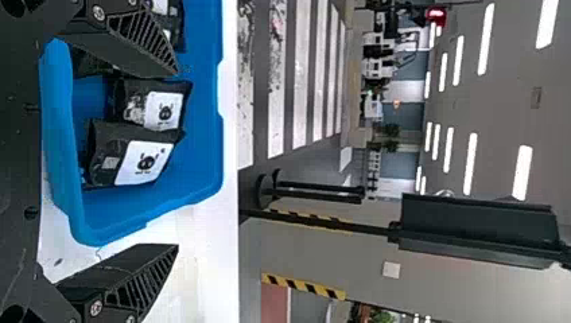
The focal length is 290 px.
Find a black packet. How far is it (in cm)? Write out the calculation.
Position in the image: (129, 151)
Edge pixels: (85, 153), (166, 164)
Span in pixels = √((166 - 85)² + (164 - 153)²) = 82 px
Real span ≈ 9.8 cm
Depth = focal length · real span / span in pixels = 290 · 9.8 / 82 = 34.7 cm
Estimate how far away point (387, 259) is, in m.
2.366
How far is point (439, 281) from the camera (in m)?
2.249
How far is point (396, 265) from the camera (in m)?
2.347
